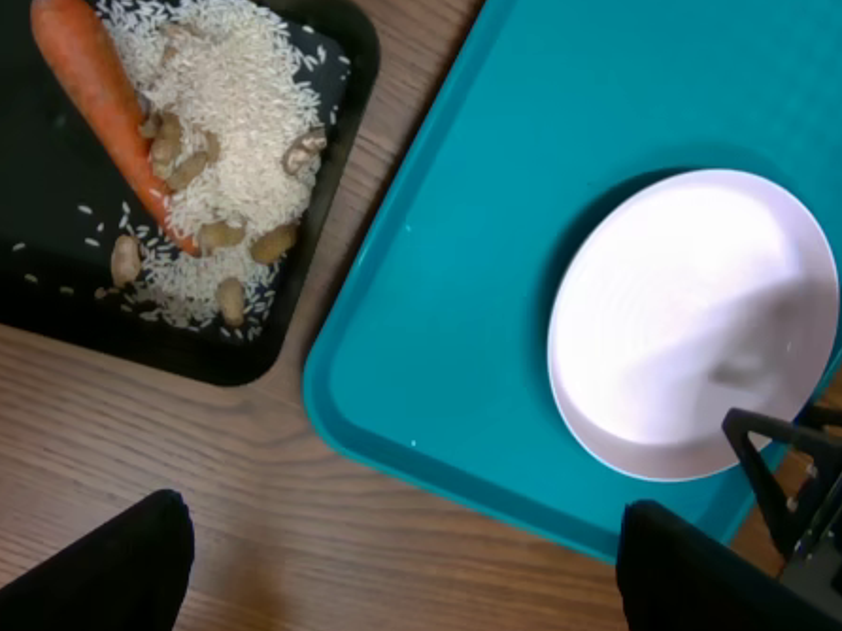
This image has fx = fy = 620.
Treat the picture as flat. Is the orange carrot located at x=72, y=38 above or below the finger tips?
Above

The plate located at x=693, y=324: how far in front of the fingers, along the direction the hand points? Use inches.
10.1 inches

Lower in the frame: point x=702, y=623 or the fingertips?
Point x=702, y=623

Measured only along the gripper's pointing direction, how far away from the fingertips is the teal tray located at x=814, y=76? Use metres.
0.303 metres

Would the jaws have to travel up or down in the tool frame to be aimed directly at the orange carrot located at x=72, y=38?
Up

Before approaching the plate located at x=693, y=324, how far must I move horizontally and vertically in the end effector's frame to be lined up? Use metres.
0.174 metres right, 0.101 metres down

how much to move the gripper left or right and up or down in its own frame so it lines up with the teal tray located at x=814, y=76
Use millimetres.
235 millimetres right, 36 millimetres up

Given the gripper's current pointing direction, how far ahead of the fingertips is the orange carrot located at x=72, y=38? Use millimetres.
213 millimetres

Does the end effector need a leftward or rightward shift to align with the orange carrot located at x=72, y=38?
Left

